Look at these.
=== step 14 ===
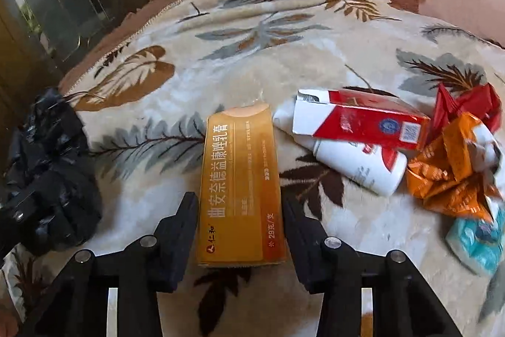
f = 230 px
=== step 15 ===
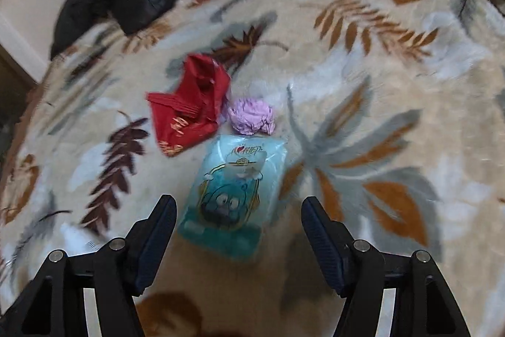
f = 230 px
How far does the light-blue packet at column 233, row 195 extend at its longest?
The longest visible dimension of the light-blue packet at column 233, row 195 is 77 mm.
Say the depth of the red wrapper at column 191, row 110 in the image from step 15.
Looking through the camera, the red wrapper at column 191, row 110 in the image from step 15 is about 174 mm away.
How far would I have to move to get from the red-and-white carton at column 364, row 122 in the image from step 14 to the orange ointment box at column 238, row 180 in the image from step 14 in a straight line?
The real-world distance between the red-and-white carton at column 364, row 122 in the image from step 14 and the orange ointment box at column 238, row 180 in the image from step 14 is approximately 80 mm.
